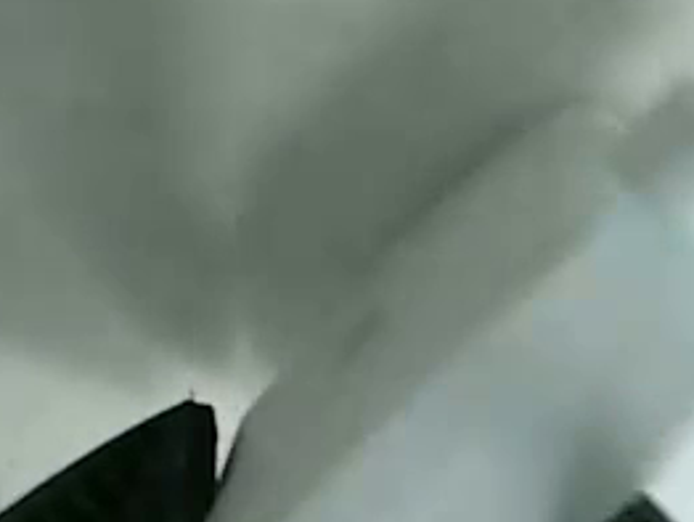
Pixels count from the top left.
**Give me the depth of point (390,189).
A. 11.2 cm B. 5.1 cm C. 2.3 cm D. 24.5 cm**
A

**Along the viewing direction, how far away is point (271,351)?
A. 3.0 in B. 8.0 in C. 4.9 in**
C

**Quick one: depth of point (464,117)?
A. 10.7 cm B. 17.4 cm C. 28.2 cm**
A

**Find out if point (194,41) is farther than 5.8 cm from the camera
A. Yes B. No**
A

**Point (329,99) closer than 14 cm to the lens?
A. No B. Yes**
B

